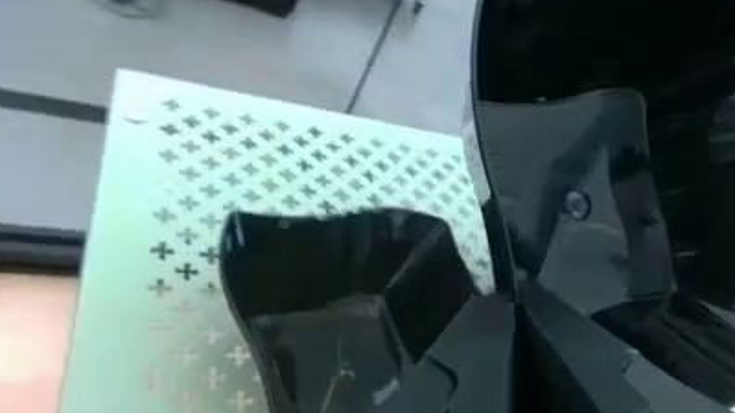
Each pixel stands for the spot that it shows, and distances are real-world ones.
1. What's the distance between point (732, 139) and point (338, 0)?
It comes to 270.3 cm.
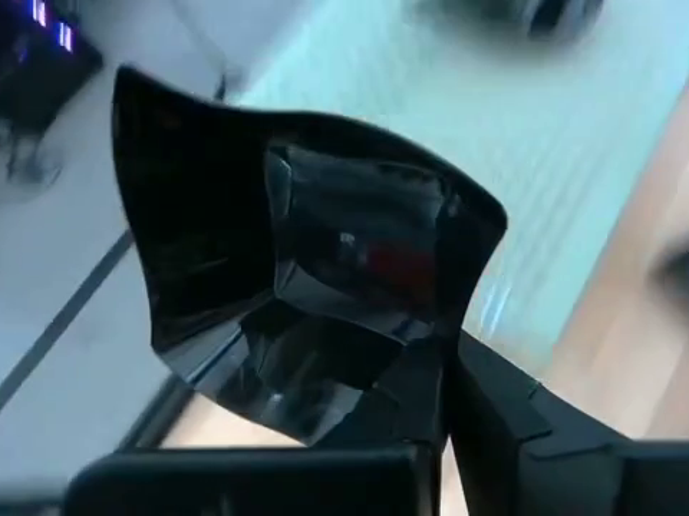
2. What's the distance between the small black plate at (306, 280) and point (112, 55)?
It comes to 244.2 cm.
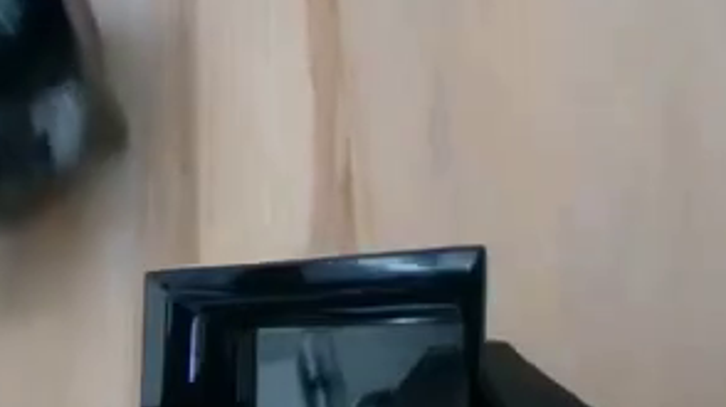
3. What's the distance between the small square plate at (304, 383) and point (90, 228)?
It comes to 13.3 cm.
